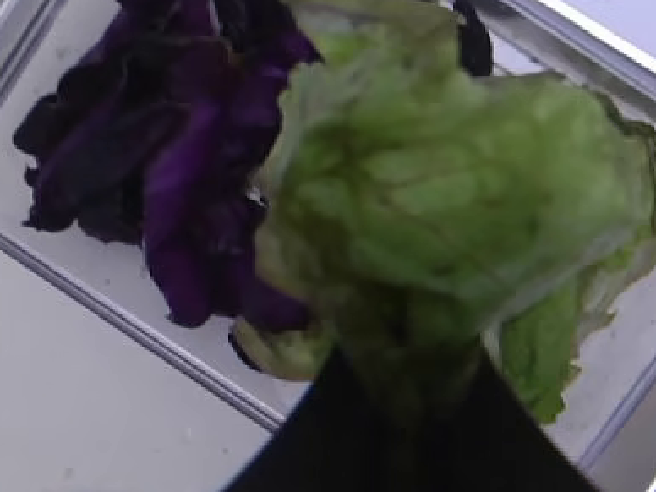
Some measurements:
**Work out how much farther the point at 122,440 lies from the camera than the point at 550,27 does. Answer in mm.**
approximately 57 millimetres

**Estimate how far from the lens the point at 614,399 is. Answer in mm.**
approximately 264 millimetres

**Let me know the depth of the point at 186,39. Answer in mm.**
approximately 222 millimetres

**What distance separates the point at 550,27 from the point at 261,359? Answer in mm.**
approximately 129 millimetres

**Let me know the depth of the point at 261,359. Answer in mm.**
approximately 239 millimetres

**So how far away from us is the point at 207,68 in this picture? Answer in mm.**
approximately 228 millimetres

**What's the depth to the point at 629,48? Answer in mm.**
approximately 231 millimetres

